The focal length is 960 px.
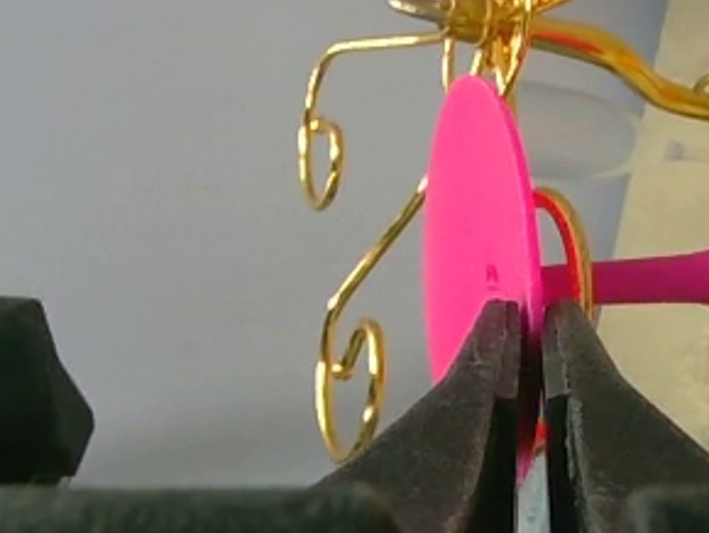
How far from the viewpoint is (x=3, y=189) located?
2.363 feet

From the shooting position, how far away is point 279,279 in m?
0.779

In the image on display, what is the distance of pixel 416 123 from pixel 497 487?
0.689m

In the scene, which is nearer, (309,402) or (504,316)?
(504,316)

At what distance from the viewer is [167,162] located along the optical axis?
735mm

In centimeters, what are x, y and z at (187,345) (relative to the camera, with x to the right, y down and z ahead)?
(-12.5, 6.0, 78.1)

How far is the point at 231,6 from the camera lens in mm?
708

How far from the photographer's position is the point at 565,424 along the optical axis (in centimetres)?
9.4

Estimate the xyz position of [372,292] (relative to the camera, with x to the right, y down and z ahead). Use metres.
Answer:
(0.017, 0.020, 0.800)

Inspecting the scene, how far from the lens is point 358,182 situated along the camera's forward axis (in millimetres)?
766

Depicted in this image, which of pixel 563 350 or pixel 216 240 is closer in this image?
pixel 563 350

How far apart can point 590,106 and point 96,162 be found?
35.9 centimetres

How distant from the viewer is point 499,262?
157 mm

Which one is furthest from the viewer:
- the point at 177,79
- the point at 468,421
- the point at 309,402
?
the point at 309,402

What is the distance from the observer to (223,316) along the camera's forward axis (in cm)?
77.9

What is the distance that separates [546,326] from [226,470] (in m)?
0.721

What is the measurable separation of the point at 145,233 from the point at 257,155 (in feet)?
0.326

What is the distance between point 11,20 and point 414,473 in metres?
0.672

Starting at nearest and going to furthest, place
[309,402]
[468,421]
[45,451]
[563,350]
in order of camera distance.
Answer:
[468,421]
[563,350]
[45,451]
[309,402]

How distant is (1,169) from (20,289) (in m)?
0.088

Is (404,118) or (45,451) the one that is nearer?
(45,451)

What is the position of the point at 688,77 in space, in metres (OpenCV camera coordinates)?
(0.252, -0.144, 0.693)

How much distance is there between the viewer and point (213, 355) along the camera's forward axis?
2.586ft
